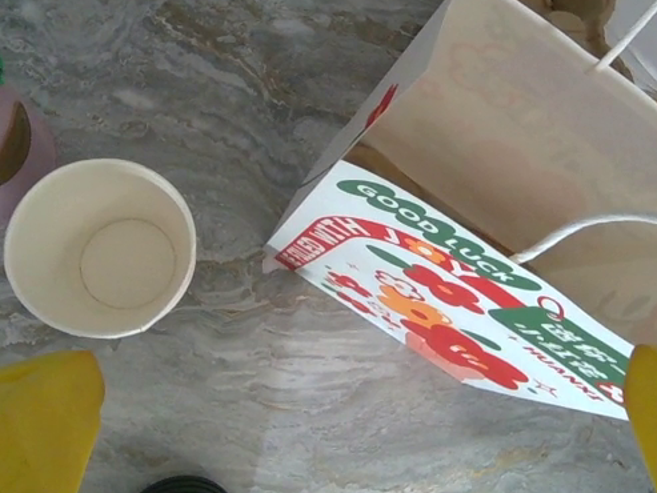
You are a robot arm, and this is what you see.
From fingertips to the paper cup at <99, 253>, what's the distance?
30.8 centimeters
How far to go forward till I'm level with the bag at <499, 143>?
23.1 centimeters
Sideways adjustment for the bag at <499, 143>?
8.5 centimeters to the right
